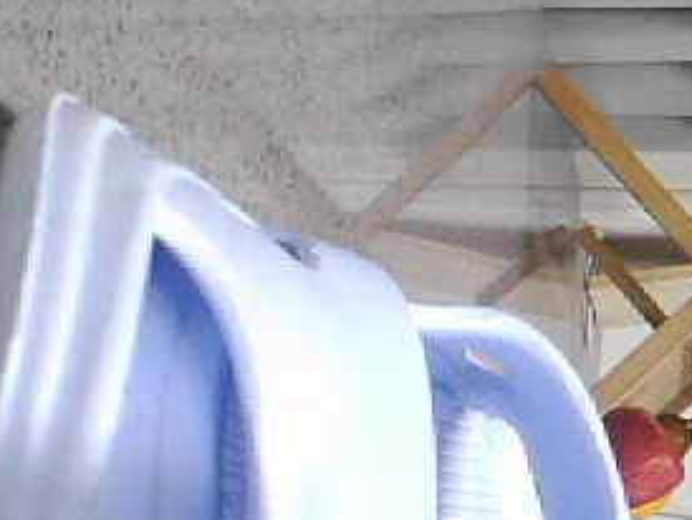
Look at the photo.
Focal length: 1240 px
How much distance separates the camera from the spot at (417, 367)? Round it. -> approx. 15cm
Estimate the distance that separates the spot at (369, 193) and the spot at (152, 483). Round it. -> approx. 32cm
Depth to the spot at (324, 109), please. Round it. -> approx. 38cm
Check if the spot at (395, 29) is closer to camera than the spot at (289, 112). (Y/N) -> N
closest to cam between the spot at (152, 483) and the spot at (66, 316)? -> the spot at (66, 316)
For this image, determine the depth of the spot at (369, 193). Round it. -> approx. 44cm
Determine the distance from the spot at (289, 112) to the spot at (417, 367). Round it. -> approx. 20cm
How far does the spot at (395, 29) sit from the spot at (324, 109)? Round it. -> approx. 9cm
